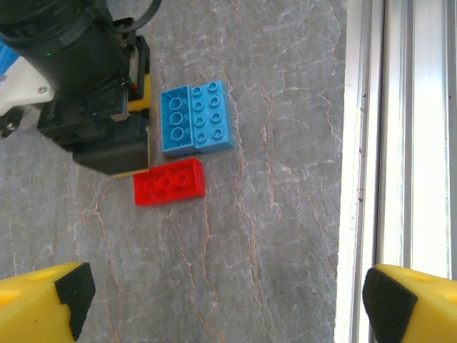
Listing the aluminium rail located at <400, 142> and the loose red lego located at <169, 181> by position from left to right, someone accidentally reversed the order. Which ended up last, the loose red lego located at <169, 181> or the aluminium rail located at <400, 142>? the loose red lego
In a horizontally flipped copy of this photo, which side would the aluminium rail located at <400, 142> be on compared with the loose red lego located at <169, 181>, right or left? left
